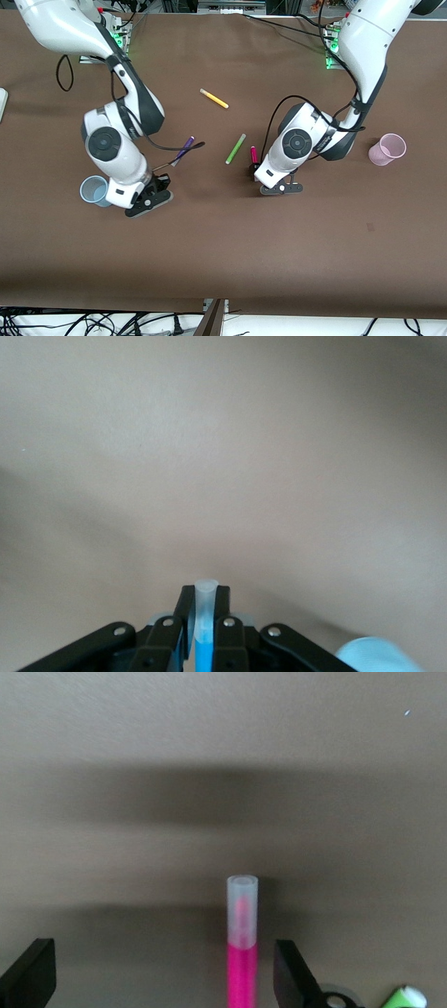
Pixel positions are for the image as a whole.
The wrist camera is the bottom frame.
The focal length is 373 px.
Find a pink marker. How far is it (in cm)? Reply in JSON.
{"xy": [240, 958], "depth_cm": 19.6}
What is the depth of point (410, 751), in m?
0.18
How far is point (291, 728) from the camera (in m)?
0.18
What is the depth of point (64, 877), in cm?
19.0
